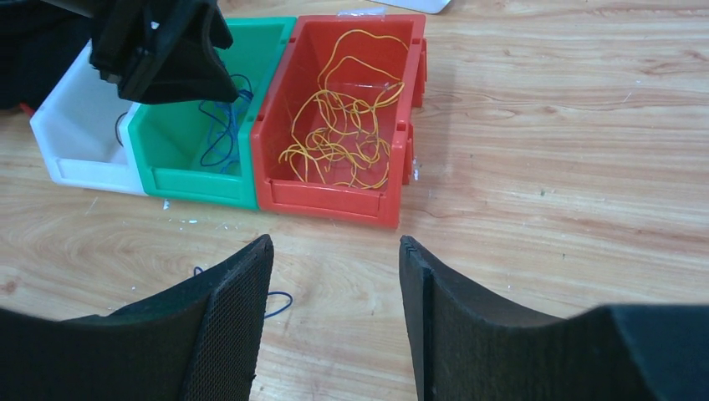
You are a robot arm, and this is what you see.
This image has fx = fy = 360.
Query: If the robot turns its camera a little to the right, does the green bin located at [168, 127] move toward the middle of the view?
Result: no
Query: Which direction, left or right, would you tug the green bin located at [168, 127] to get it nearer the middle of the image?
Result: right
